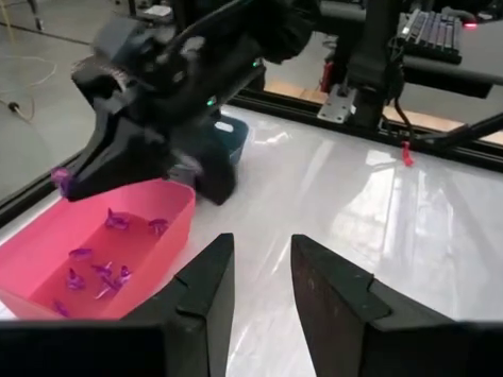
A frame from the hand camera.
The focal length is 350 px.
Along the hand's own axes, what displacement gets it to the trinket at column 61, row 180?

143 mm to the left / 29 mm down / 155 mm forward

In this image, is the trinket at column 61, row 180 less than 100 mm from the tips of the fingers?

no

